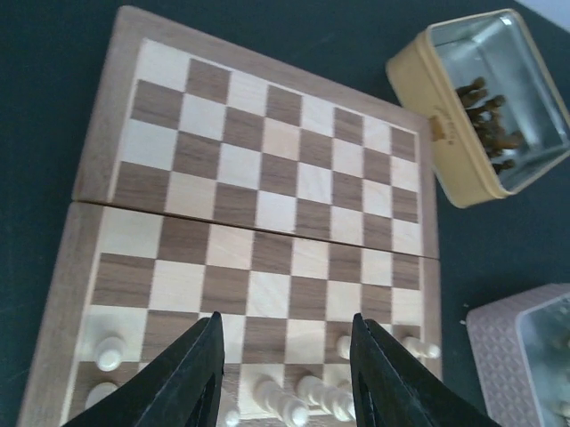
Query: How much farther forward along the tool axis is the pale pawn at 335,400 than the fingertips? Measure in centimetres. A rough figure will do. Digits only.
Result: 6
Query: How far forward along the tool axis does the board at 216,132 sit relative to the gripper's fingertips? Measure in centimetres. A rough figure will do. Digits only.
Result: 18
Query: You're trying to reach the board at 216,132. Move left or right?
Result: left
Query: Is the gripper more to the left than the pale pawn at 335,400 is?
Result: Yep.
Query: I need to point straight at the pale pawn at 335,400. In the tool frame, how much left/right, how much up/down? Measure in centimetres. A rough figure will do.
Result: 3 to the right / 11 down
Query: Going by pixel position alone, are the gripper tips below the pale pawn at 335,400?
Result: Nope.
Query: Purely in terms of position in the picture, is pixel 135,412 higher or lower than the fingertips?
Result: Lower.
